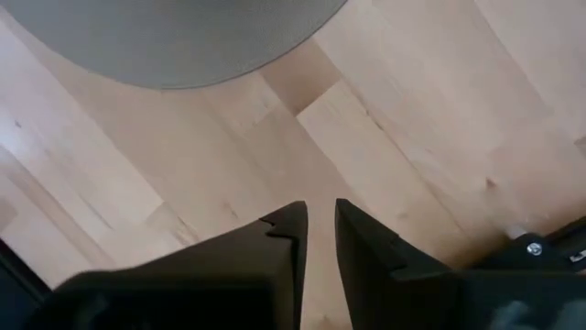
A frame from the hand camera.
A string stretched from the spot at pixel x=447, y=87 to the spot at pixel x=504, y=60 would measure 4.0 cm.
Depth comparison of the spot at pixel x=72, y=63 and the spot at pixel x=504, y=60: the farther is the spot at pixel x=72, y=63.
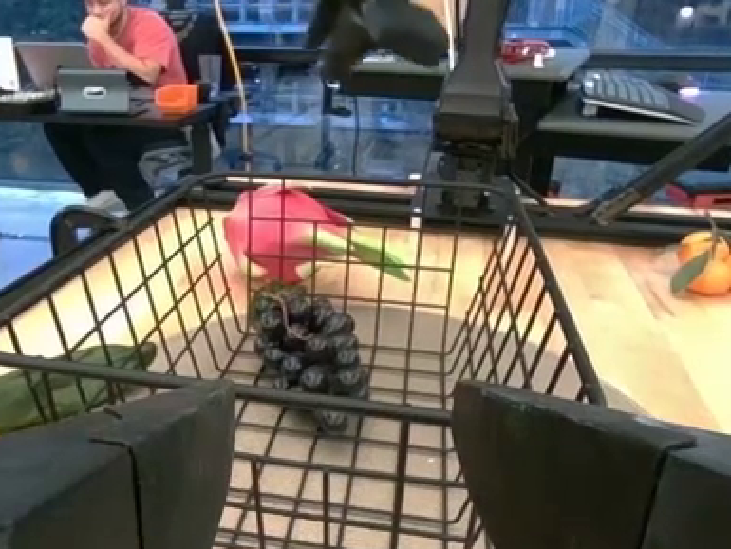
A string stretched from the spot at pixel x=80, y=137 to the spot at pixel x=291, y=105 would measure 105.5 cm.
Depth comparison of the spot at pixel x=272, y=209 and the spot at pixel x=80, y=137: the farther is the spot at pixel x=80, y=137.
